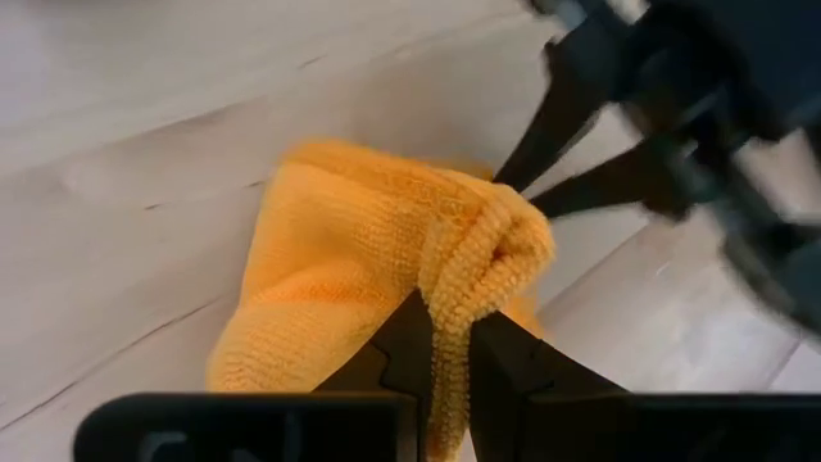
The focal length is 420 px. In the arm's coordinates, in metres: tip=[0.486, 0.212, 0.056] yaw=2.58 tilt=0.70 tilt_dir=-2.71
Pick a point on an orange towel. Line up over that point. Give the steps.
Orange towel: pixel (477, 250)
Going straight down, the gripper lands at: (447, 304)
Gap right in the picture: about -0.003 m
Gap up in the picture: about 0.011 m
Picture right, in the arm's axes = (cos(yaw), sin(yaw)) = (cos(2.58), sin(2.58)) = (-0.846, 0.533)
Picture up, in the arm's axes = (-sin(yaw), cos(yaw)) = (-0.533, -0.846)
Move = gap right * picture right + gap up * picture up = -0.003 * (-0.846, 0.533) + 0.011 * (-0.533, -0.846) = (-0.003, -0.011) m
Target = tip + move = (0.486, 0.212) + (-0.003, -0.011) = (0.483, 0.201) m
Distance to move = sqrt((-0.003)^2 + (-0.011)^2) = 0.011 m
Lined up already (within 0.02 m)? 0.011 < 0.02, so yes
